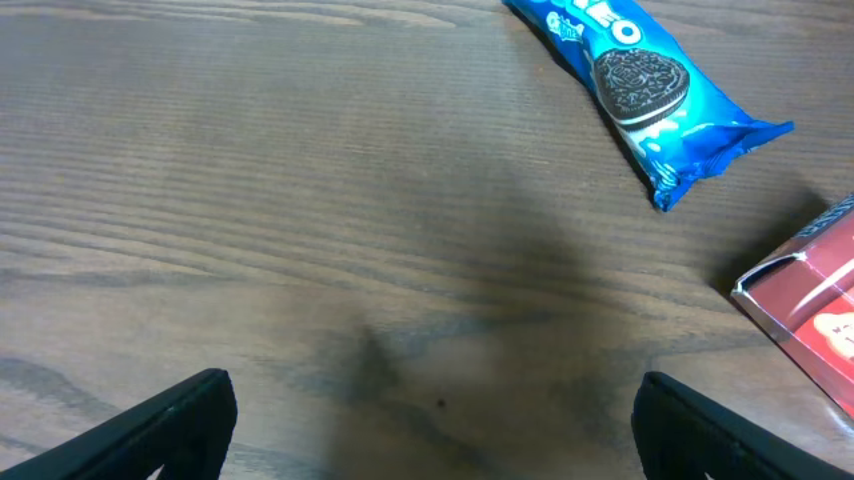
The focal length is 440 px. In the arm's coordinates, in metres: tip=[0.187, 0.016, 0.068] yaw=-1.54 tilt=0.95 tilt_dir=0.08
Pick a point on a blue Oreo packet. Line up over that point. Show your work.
Blue Oreo packet: at (686, 131)
Where the gripper would land: (439, 427)
Offset right in the picture ~ 0.106 m
Offset up in the picture ~ 0.112 m
Picture right, in the arm's axes = (cos(yaw), sin(yaw)) = (cos(-1.54), sin(-1.54)) = (0.031, -1.000)
Picture up, in the arm's axes = (-sin(yaw), cos(yaw)) = (1.000, 0.031)
Move = offset right * picture right + offset up * picture up = 0.106 * (0.031, -1.000) + 0.112 * (1.000, 0.031) = (0.115, -0.103) m
New position = tip + move = (0.187, 0.016) + (0.115, -0.103) = (0.302, -0.087) m
Distance to move = sqrt(0.115**2 + (-0.103)**2) = 0.154 m
Lined up before the move (within 0.02 m)? 0.154 >= 0.02, so no
